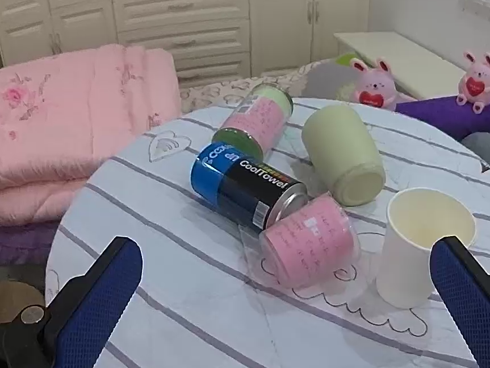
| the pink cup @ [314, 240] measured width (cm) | 7.2 |
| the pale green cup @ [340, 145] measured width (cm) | 7.1 |
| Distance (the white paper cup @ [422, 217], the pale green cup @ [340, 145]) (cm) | 12.9 |
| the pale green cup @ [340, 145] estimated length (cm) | 12.1 |
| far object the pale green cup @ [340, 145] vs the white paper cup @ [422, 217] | pale green cup |
